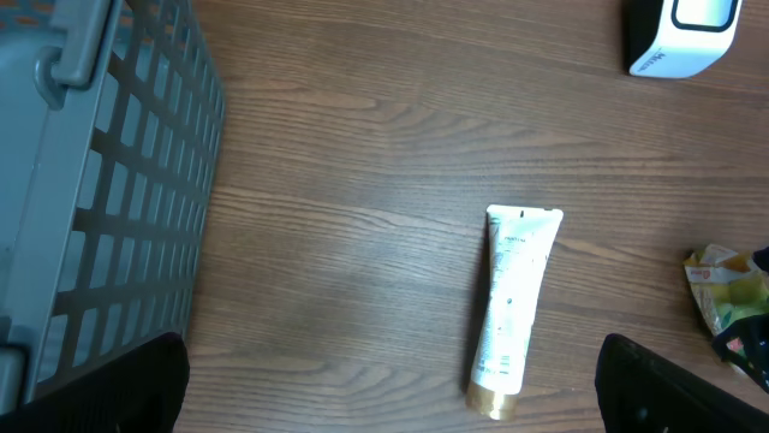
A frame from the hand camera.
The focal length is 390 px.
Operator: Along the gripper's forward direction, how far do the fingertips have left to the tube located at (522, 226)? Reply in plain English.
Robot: 285 mm.
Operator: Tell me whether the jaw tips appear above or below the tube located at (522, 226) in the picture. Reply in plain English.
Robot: The jaw tips appear below the tube located at (522, 226) in the picture.
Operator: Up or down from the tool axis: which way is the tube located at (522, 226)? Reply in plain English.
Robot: Move the gripper down.
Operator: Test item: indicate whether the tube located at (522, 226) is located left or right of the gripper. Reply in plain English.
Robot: That's right.
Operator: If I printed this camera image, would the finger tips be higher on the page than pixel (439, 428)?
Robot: Yes.
